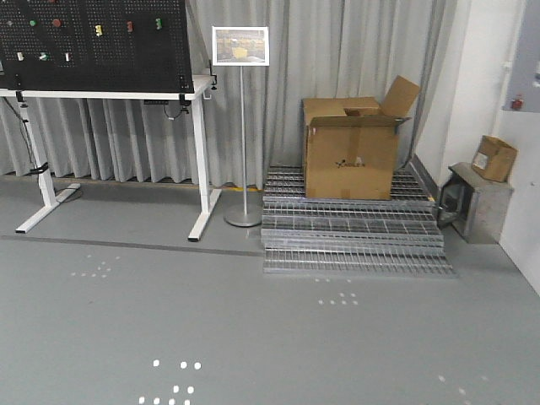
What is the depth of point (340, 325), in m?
1.84
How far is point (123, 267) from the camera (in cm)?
221.1
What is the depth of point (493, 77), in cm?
249.5
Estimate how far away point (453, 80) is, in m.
2.59
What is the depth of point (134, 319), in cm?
188.5
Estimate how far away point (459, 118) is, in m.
2.67
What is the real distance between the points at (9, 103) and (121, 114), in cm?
73.2
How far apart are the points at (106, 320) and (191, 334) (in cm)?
40.2
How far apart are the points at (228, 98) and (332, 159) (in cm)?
94.4
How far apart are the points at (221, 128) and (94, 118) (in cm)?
94.6
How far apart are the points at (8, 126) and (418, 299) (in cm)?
302.2
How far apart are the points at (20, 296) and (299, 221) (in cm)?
147.5
